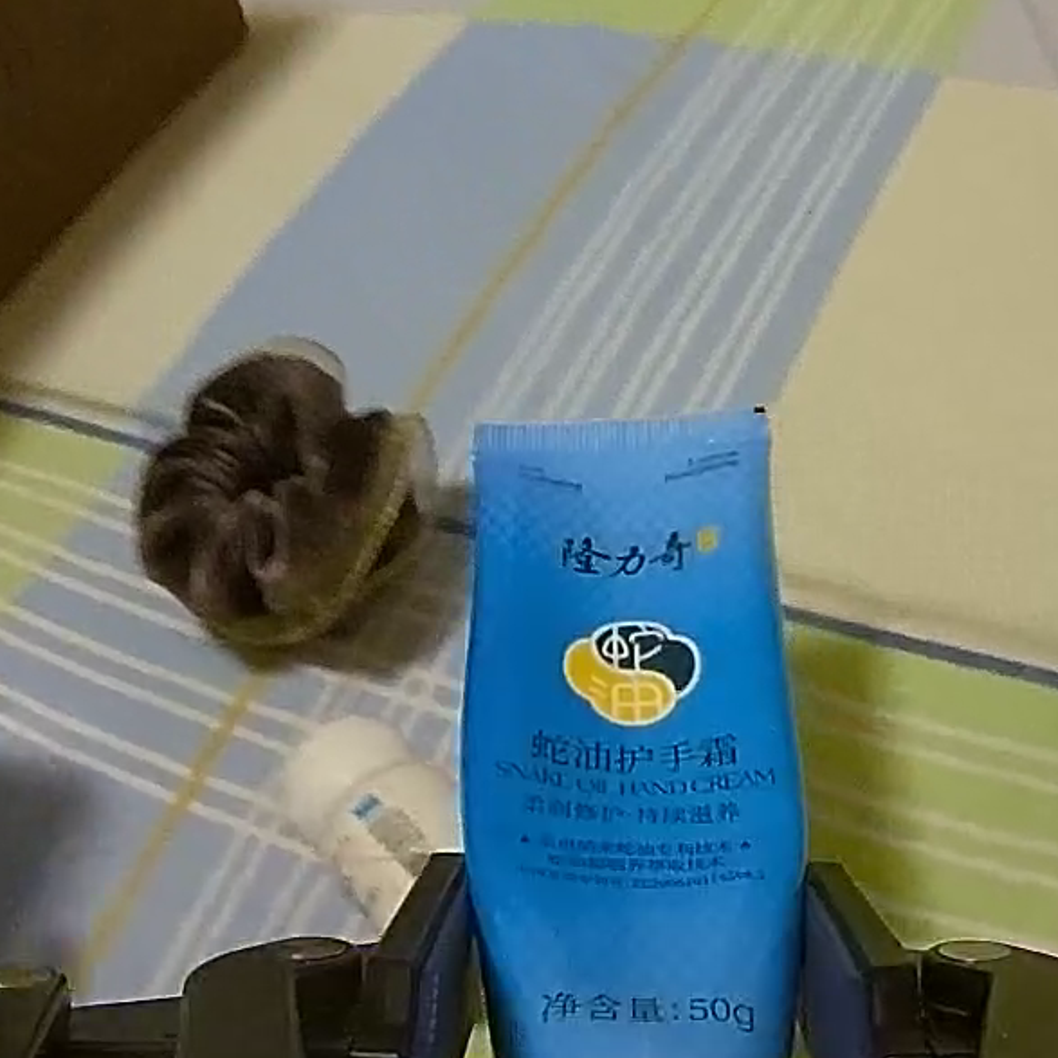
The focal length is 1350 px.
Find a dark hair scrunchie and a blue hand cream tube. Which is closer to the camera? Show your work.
Dark hair scrunchie: at (282, 498), depth ~ 24.4 cm
Blue hand cream tube: at (633, 815), depth ~ 13.6 cm
Compare the depths: 13.6 < 24.4
Answer: blue hand cream tube
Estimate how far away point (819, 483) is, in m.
0.27
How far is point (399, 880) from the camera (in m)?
0.20
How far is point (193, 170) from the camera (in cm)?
36.1
